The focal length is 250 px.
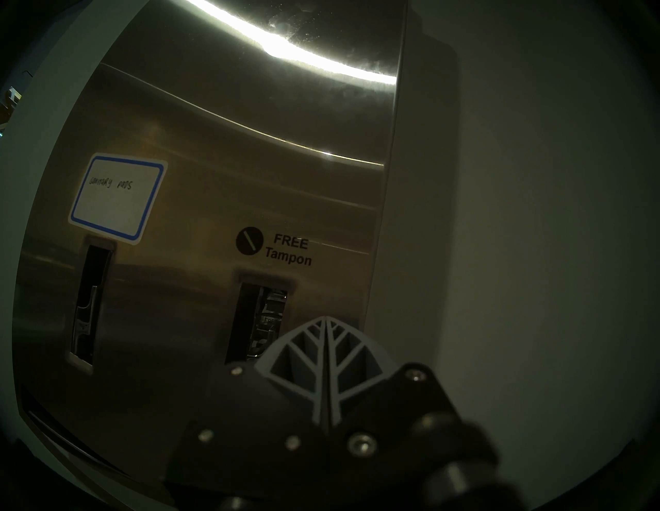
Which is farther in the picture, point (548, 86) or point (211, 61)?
point (548, 86)

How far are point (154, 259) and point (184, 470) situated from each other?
145 millimetres

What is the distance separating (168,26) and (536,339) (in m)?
0.509

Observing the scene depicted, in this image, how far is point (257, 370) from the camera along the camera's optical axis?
0.245ft

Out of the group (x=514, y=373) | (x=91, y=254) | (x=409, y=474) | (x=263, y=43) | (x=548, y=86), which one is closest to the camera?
(x=409, y=474)

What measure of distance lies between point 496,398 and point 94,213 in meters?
0.395

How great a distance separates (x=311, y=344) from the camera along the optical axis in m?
0.096

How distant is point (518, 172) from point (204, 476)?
37.3 centimetres

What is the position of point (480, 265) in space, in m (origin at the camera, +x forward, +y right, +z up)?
(0.249, 0.162, -0.013)

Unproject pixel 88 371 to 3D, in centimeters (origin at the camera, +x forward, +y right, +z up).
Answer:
(13.6, -16.1, -8.1)

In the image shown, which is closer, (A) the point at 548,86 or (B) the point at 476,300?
(B) the point at 476,300

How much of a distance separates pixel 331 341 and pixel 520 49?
1.781 feet

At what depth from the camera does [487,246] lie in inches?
9.95

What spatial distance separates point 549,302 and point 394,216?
0.682 feet

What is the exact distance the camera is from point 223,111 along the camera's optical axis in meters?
0.180

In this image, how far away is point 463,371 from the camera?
23.0cm

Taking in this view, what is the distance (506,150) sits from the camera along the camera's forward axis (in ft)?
0.902

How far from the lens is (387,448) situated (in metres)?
0.046

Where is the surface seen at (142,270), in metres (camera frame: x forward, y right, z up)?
(0.151, -0.119, -0.011)

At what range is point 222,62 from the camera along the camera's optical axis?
0.192 meters

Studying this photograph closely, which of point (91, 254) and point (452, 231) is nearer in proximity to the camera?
point (91, 254)

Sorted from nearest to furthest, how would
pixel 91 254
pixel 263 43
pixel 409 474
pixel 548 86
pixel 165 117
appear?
pixel 409 474 < pixel 91 254 < pixel 165 117 < pixel 263 43 < pixel 548 86

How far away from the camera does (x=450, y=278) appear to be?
244mm
